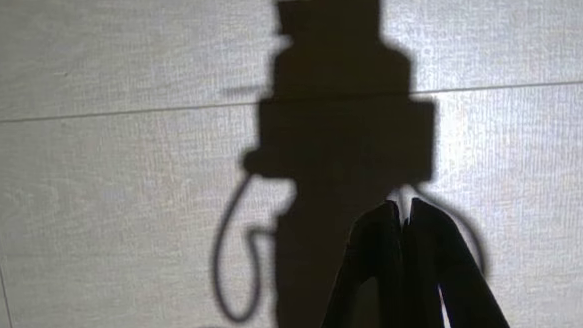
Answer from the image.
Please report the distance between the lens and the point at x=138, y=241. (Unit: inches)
The depth is 20.5 in.
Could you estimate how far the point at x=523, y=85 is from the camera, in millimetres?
Approximately 477 mm.
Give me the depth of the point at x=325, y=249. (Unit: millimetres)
507 mm.
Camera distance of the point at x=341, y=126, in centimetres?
I'd say 49.5 cm.
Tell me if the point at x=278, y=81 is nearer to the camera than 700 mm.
Yep
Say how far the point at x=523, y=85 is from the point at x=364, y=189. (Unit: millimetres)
The distance is about 140 mm.
